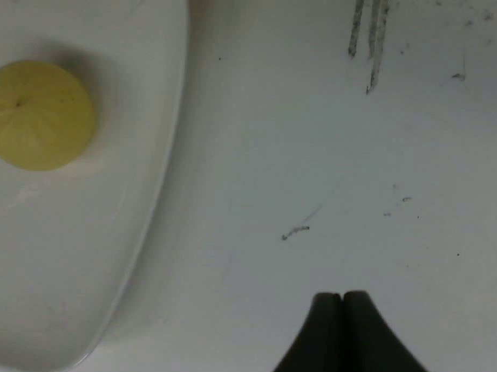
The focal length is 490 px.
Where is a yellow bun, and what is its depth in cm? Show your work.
Pixel: (35, 114)
Endpoints: (0, 158), (70, 72)
Span in pixels = sqrt((70 - 0)^2 + (158 - 72)^2) = 111 px
True span: about 5.7 cm
Distance from the camera = focal length * true span / span in pixels = 490 * 5.7 / 111 = 25.2 cm
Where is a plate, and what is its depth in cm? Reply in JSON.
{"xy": [72, 269], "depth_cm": 27.5}
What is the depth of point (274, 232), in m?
0.27
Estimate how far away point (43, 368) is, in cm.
27.3
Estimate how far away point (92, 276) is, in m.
0.27
